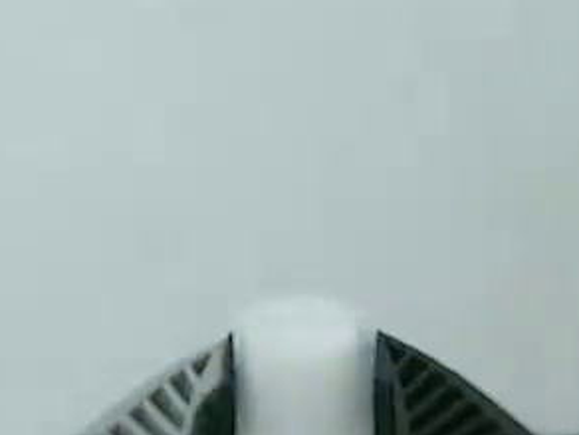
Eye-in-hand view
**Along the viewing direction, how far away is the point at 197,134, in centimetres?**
About 52.5 centimetres

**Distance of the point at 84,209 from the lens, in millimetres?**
About 536 millimetres

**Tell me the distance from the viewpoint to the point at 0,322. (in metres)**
About 0.554 metres

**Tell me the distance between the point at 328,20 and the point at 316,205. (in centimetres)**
About 11.7 centimetres

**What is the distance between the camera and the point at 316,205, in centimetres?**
About 55.4 centimetres

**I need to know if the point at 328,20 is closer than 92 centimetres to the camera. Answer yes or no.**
Yes

